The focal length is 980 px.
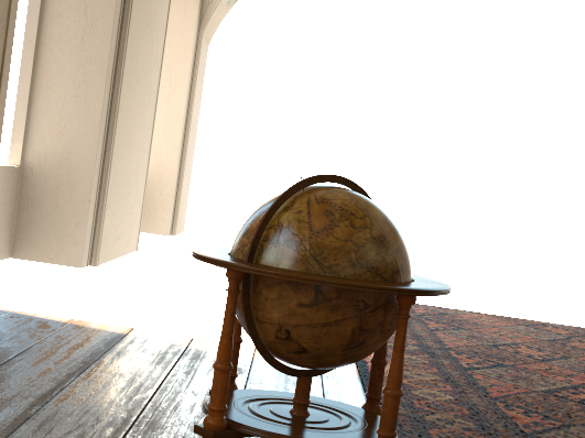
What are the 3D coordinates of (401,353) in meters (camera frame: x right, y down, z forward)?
(0.49, 0.61, 4.45)

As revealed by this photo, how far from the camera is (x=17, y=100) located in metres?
11.7

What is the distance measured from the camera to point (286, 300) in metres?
4.44

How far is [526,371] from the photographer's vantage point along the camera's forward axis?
870 cm

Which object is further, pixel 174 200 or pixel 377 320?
pixel 174 200

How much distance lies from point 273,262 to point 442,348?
5.23 meters

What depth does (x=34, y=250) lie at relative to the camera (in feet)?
39.0

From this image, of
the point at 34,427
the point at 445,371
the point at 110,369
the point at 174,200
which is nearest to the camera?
the point at 34,427

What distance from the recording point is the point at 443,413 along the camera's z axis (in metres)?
6.42

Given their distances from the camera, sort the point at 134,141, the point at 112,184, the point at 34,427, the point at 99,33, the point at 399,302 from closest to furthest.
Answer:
the point at 399,302
the point at 34,427
the point at 99,33
the point at 112,184
the point at 134,141

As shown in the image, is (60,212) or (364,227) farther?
(60,212)

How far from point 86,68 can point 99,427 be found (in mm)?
7621

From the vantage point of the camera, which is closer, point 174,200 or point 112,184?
point 112,184

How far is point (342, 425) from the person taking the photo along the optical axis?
15.6 feet

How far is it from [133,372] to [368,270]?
2.49 m

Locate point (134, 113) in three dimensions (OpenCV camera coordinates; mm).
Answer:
(-2209, -1475, 13587)

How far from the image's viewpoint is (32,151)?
11852mm

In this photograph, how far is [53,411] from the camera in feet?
16.8

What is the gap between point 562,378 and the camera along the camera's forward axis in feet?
28.3

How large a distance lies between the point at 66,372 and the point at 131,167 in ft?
26.5

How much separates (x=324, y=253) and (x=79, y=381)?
2221 millimetres

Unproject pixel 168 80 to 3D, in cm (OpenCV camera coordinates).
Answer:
(-252, -280, 1966)

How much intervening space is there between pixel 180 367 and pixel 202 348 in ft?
2.87
